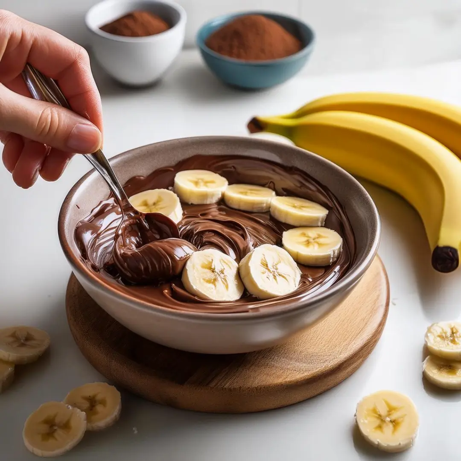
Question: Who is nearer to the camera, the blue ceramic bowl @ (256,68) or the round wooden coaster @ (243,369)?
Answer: The round wooden coaster is in front.

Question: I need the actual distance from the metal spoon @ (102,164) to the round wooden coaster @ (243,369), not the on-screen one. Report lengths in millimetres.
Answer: I'd say 140 mm.

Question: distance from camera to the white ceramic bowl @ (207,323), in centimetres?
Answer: 44.9 cm or so.

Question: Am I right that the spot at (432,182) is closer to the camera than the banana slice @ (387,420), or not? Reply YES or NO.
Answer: NO

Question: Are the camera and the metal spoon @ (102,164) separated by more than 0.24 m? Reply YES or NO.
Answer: YES

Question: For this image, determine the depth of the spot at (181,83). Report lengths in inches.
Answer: About 32.6 in from the camera.

